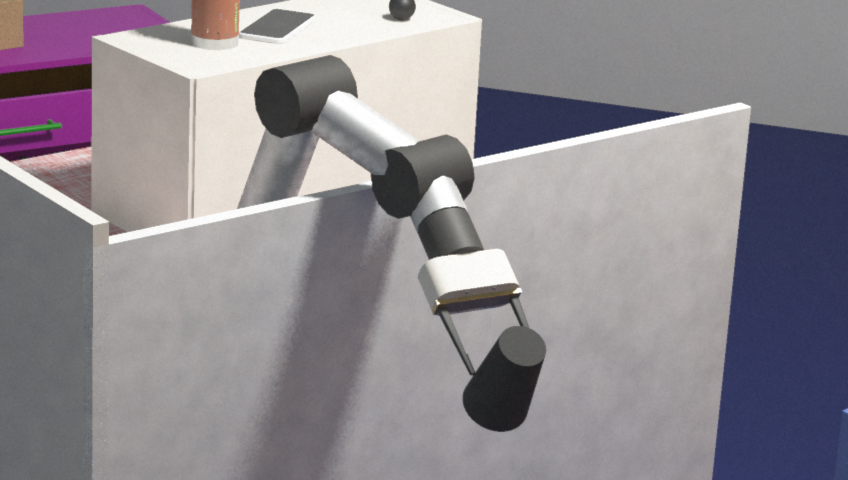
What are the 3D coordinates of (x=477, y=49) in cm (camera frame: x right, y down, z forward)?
(7.8, -27.8, 361.0)

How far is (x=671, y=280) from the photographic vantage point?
329.7 cm

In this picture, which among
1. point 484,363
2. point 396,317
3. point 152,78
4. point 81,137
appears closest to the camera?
point 484,363

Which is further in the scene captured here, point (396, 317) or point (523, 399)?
point (396, 317)

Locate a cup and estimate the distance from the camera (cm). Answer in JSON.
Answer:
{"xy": [506, 380], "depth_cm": 269.2}

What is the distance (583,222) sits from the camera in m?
3.157

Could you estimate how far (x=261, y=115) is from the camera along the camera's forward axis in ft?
9.459

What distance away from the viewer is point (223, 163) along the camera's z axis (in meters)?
3.346

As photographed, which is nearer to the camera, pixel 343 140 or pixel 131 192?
pixel 343 140

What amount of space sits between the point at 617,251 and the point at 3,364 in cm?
81.5

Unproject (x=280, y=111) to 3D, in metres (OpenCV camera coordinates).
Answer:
(-0.166, -0.149, 2.856)

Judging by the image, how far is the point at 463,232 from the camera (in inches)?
110.30

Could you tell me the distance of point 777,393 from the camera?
4893mm

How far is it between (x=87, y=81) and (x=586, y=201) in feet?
6.537

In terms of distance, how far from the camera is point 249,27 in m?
3.475

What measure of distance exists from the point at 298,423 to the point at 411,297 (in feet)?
0.682

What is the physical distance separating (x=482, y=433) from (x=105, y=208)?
68.0 centimetres

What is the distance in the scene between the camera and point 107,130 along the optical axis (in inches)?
135.45
